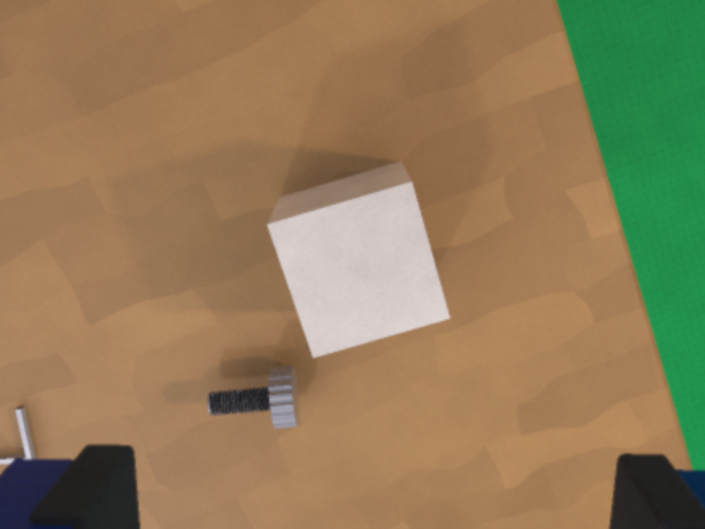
which is nearer, the block at column 357, row 260 or the bolt at column 262, row 397
Answer in a sentence. -> Of the block at column 357, row 260 and the bolt at column 262, row 397, the camera is closer to the block.
How far is pixel column 558, row 165 from me, looking through this camera? Tell me briefly. -> Pixel column 558, row 165 sits 11.1 inches from the camera.
Between the block at column 357, row 260 and pixel column 436, row 157, how far is it? Answer in a sentence. -> Pixel column 436, row 157 and the block at column 357, row 260 are 2.5 inches apart.
